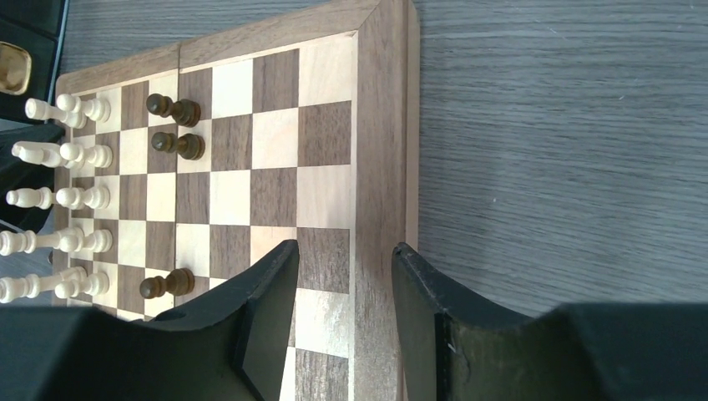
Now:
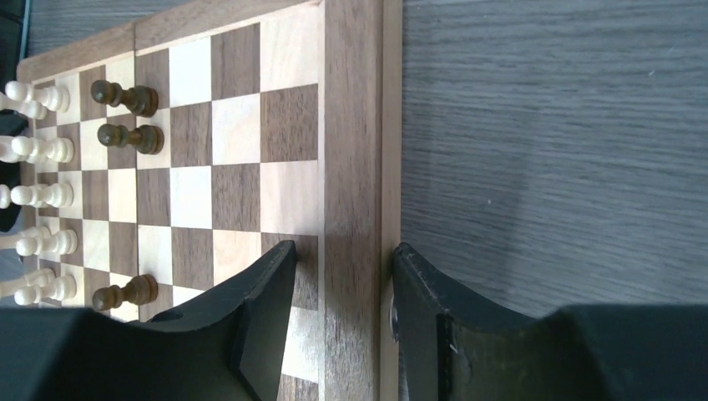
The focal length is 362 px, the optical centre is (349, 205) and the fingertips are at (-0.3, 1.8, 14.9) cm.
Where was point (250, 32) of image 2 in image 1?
[290, 56]
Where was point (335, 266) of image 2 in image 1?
[365, 254]
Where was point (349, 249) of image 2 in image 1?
[378, 239]
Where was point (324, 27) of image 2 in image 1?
[357, 54]
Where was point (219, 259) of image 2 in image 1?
[256, 252]
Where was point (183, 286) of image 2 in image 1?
[220, 277]
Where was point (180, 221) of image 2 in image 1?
[219, 219]
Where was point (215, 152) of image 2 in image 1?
[255, 158]
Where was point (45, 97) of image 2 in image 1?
[90, 108]
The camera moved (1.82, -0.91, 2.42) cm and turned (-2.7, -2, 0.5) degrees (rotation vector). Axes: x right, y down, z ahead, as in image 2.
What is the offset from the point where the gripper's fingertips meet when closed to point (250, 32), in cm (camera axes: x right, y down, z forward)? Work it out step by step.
Same point in image 1: (290, 56)
Lens distortion: small
Without the rotation = (290, 56) rotated by (2.7, 2, -0.5) degrees = (300, 37)
Shift in x = 300 - 250 = 50 px
Pixels from centre = 300 - 349 = -49 px
Depth = (focal length × move right - pixels from centre × move ahead) / shift = (362 × 1.82 - (-49) × 2.42) / 50 = (658.84 - (-118.58)) / 50 = 777.42 / 50 = 15.5 cm
Right of the camera = (x - centre x) × depth / focal length = (250 - 349) × 15.5 / 362 = -4.2 cm
Down from the camera = (y - centre y) × depth / focal length = (32 - 205) × 15.5 / 362 = -7.4 cm
From the fingertips = (right, down, depth) - fingertips = (-4.2, -7.4, 15.5) - (-0.3, 1.8, 14.9) = (-3.9, -9.2, 0.6) cm
Between the fingers? no
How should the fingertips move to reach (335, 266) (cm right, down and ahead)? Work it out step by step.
Same point in image 1: (365, 254)
Lens distortion: small
Without the rotation = (365, 254) rotated by (2.7, 2, -0.5) degrees = (378, 237)
Shift in x = 378 - 335 = 43 px
Pixels from centre = 378 - 349 = 29 px
Depth = (focal length × move right - pixels from centre × move ahead) / shift = (362 × 1.82 - 29 × 2.42) / 43 = (658.84 - 70.18) / 43 = 588.66 / 43 = 13.7 cm
Right of the camera = (x - centre x) × depth / focal length = (335 - 349) × 13.7 / 362 = -0.5 cm
Down from the camera = (y - centre y) × depth / focal length = (266 - 205) × 13.7 / 362 = 2.3 cm
From the fingertips = (right, down, depth) - fingertips = (-0.5, 2.3, 13.7) - (-0.3, 1.8, 14.9) = (-0.2, 0.5, -1.2) cm
Between the fingers? yes
